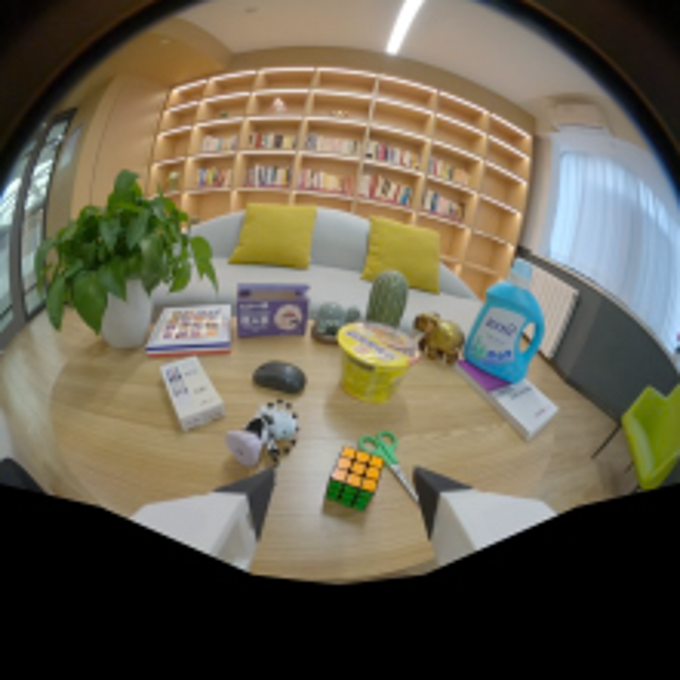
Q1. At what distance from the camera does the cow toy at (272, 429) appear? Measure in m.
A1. Roughly 0.326 metres

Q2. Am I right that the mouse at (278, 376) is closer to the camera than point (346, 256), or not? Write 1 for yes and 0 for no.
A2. 1

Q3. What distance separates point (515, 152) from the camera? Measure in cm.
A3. Roughly 175.0 centimetres

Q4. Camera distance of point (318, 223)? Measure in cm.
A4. Roughly 136.0 centimetres

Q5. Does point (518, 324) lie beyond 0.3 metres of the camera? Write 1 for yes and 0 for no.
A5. 1

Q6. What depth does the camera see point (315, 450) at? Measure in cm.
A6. Roughly 35.4 centimetres

